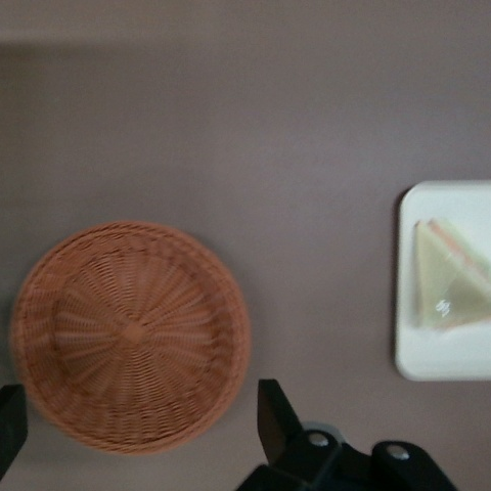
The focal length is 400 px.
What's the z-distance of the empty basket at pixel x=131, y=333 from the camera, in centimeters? 52.7 cm
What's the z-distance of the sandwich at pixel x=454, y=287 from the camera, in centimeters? 53.4 cm
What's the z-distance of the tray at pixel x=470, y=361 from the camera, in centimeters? 54.3 cm
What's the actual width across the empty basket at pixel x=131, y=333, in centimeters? 29.0 cm
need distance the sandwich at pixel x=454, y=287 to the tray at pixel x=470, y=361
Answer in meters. 0.106 m
